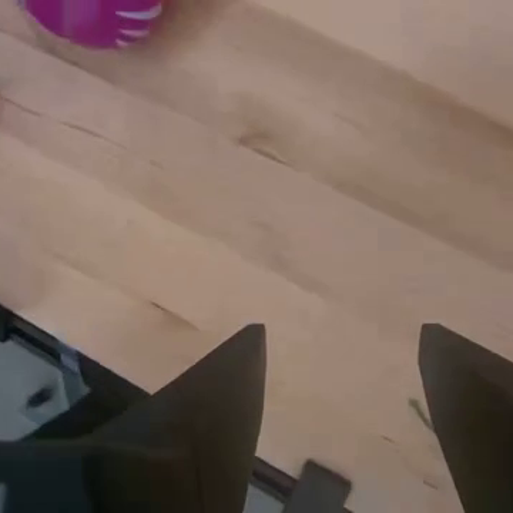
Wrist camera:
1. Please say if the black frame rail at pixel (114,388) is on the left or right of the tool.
Should be left.
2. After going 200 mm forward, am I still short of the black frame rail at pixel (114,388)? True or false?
false
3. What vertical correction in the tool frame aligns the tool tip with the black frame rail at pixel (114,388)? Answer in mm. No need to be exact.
Roughly 105 mm down.
